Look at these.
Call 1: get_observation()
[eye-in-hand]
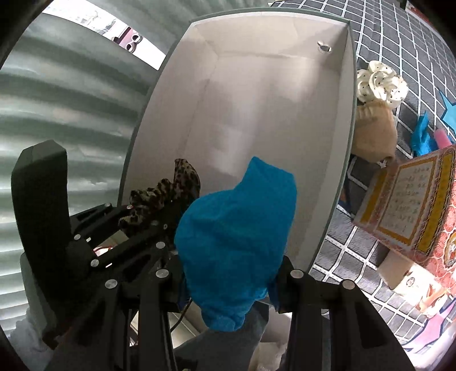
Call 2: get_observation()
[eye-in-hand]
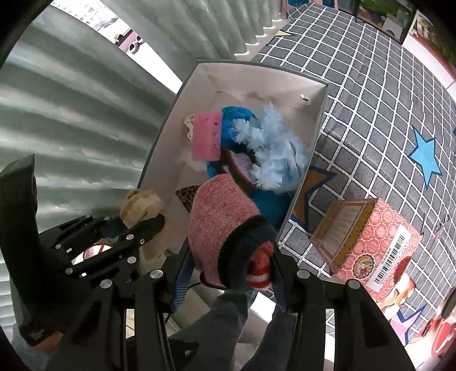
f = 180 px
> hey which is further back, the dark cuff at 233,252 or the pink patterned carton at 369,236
It would be the pink patterned carton.
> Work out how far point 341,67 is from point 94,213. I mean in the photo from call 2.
1.089m
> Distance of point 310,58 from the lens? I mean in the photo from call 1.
Around 0.168m.
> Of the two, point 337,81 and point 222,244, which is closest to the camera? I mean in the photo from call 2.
Looks like point 222,244.
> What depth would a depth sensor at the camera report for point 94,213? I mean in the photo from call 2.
Looks like 0.699m.
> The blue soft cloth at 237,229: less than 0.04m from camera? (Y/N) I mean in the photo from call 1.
N
